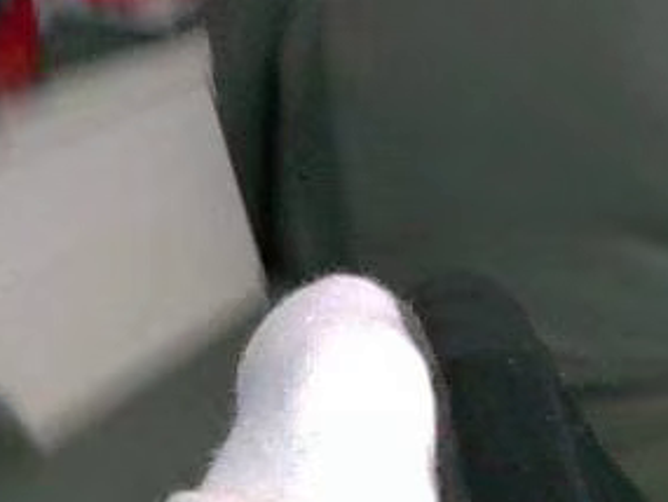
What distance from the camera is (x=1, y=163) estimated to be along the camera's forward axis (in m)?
0.845

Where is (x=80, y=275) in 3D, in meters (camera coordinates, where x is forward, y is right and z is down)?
(0.895, -0.241, 0.023)

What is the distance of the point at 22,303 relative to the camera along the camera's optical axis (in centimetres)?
85.9

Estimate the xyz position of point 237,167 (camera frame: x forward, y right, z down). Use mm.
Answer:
(1045, -106, -92)

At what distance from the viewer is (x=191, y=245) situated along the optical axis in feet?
3.205

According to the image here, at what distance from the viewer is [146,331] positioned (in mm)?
942

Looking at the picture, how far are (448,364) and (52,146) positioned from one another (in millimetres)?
852

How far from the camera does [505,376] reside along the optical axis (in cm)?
7.3

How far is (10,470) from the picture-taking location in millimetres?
846

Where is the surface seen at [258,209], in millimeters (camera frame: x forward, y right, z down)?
(1048, -83, -46)

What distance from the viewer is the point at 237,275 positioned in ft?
3.334

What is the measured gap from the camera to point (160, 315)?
0.952 metres

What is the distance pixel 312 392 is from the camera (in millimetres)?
74
